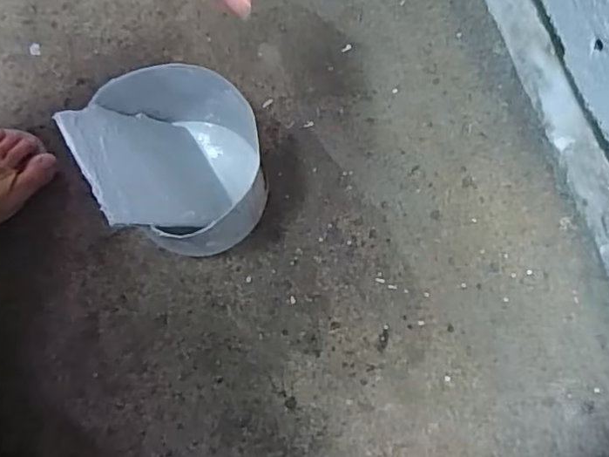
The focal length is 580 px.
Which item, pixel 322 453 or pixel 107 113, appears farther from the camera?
pixel 322 453

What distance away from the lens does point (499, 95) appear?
0.693m

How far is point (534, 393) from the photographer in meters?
0.614

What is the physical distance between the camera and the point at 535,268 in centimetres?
64.4

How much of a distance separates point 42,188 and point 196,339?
9.78 inches

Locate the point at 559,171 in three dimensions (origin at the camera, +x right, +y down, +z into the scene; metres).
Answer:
(0.296, -0.066, 0.675)

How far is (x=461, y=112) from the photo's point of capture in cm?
69.0

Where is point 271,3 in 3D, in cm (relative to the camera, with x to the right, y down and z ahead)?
(-4.2, -28.2, 72.2)

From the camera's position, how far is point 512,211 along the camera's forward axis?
2.164ft

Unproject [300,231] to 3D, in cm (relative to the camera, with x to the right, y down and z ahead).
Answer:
(-0.5, 0.3, 65.7)

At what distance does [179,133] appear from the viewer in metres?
0.634

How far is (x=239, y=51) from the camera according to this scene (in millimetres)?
708

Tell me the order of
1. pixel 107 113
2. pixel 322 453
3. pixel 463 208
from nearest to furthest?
pixel 107 113 → pixel 322 453 → pixel 463 208

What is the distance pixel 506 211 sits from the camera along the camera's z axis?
2.162ft

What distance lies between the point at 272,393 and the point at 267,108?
0.328 metres

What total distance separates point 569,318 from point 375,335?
0.212 metres

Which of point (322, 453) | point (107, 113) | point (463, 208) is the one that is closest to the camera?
point (107, 113)

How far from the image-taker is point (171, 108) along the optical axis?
0.604m

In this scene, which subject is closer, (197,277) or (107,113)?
(107,113)

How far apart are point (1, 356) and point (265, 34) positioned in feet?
1.578

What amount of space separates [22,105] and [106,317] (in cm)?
28.1

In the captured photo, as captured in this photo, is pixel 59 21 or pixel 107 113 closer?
pixel 107 113

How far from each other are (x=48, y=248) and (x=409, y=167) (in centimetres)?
42.4
